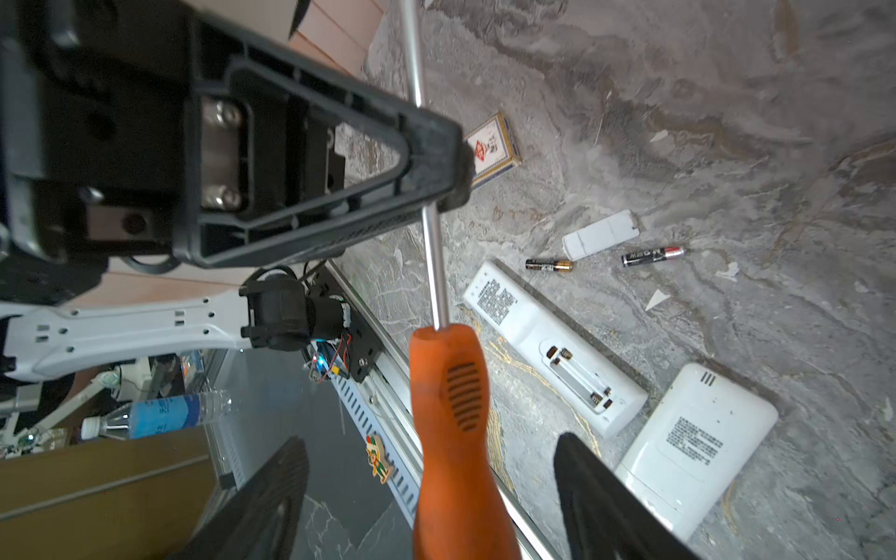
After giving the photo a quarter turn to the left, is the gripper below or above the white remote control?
below

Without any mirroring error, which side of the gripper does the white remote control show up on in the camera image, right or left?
right

